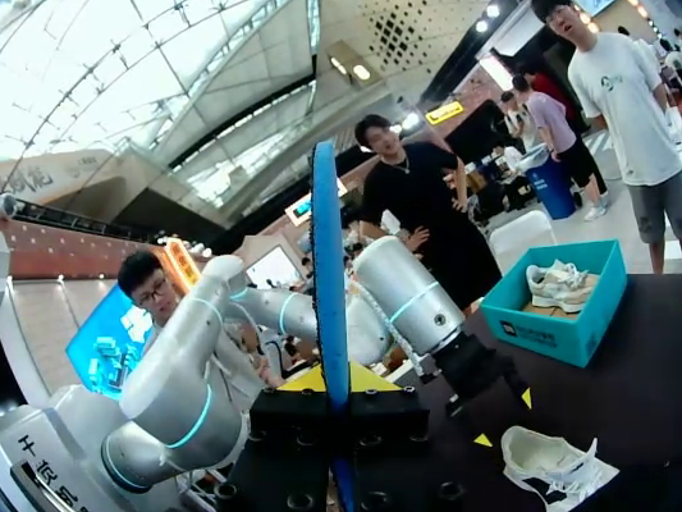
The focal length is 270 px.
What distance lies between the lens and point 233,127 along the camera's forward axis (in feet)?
16.310

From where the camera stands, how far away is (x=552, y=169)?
223.7cm

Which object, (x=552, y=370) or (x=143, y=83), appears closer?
(x=552, y=370)

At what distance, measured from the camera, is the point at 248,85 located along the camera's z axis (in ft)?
14.102

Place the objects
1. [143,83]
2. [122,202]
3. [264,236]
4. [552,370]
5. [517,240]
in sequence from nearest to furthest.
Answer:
[552,370]
[517,240]
[143,83]
[122,202]
[264,236]

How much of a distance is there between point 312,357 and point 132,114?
4545 millimetres

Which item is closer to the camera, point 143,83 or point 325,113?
point 143,83

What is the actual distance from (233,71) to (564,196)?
5419 mm

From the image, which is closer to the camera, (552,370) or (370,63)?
(552,370)

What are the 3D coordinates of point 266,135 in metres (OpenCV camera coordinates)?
(-1.824, -2.996, 6.012)

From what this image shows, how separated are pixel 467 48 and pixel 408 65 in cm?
149.6

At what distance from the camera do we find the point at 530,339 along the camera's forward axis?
1.748ft

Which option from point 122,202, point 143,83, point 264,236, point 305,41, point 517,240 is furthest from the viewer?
point 264,236

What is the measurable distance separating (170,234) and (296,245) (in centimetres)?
334.5

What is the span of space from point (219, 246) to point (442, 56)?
24.771 feet

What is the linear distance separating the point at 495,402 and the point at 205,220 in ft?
23.853

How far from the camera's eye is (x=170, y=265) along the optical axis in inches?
167.89

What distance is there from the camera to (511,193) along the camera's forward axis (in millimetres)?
3745

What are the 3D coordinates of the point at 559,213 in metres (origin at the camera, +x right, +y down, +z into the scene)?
(2.598, -0.533, 2.397)

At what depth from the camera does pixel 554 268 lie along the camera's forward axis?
599 millimetres

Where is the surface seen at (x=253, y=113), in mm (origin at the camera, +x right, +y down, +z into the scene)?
(-1884, -3118, 5069)

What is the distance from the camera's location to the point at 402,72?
5.150 metres

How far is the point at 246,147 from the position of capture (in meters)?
5.802
